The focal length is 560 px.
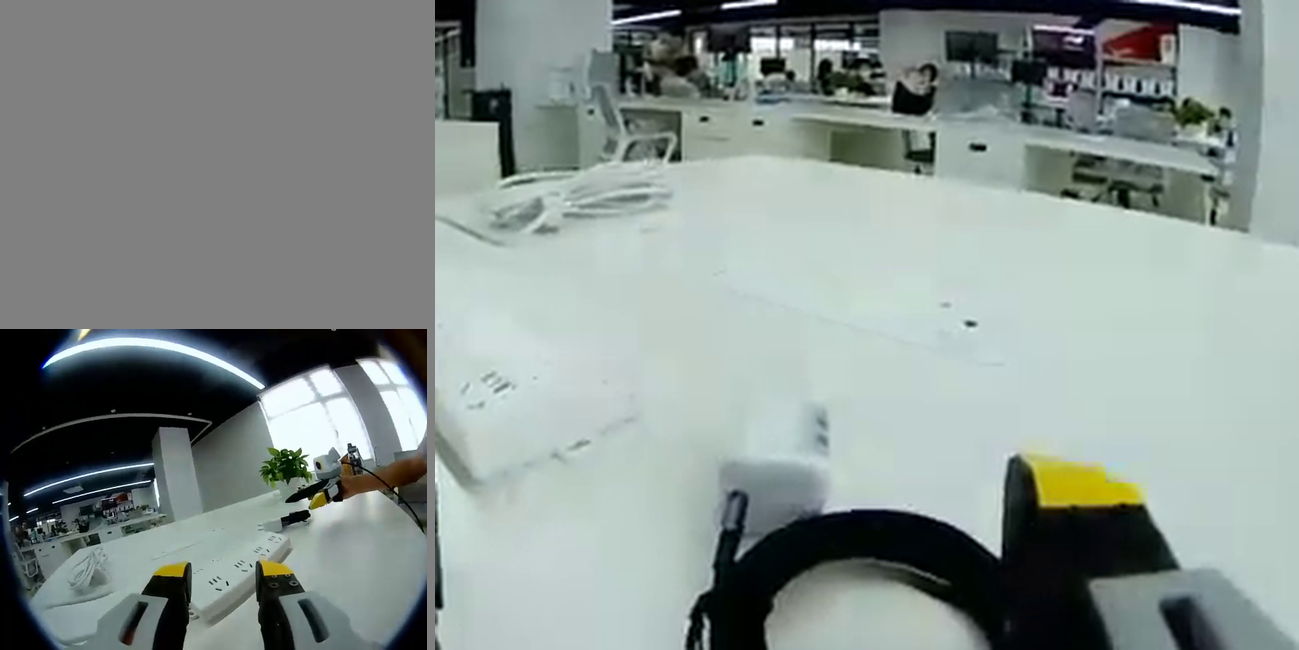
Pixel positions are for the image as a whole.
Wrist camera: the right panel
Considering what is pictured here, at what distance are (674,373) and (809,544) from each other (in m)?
0.16

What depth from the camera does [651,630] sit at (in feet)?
0.50

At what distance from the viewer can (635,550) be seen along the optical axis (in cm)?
18.1

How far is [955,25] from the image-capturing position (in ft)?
15.86

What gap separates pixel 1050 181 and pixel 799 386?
2.62m

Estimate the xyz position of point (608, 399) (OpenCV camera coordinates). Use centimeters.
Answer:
(-11.0, 3.6, 22.6)

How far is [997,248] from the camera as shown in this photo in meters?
0.58

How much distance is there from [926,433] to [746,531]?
117 mm

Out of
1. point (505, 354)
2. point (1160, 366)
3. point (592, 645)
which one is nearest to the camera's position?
point (592, 645)

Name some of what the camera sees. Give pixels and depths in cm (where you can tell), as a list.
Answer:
- white charger [778,457]: 17.8 cm
- white cable [571,197]
- coiled black cable [862,637]

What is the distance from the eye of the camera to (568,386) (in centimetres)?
21.3

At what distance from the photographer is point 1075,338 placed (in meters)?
0.39

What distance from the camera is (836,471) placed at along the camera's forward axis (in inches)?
9.48

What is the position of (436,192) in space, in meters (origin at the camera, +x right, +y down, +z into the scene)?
(-1.619, -0.461, 1.628)

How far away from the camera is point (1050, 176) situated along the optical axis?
2.60 m

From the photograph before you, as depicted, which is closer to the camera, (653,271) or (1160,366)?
(1160,366)

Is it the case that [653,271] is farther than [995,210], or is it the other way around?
[995,210]

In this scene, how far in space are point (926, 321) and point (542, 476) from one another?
264mm
